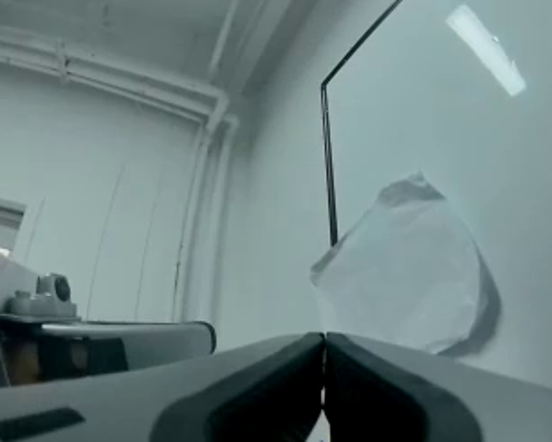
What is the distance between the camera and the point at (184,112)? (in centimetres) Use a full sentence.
The point at (184,112) sits 223.4 cm from the camera.
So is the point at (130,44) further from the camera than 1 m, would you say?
yes
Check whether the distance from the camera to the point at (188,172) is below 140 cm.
no
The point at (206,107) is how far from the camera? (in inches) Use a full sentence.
The z-distance from the camera to the point at (206,107) is 84.7 in.
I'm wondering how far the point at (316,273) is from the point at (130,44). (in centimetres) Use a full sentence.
The distance of the point at (130,44) from the point at (316,273) is about 301.1 cm.
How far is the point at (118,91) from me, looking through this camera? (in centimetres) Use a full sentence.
The point at (118,91) sits 199.0 cm from the camera.
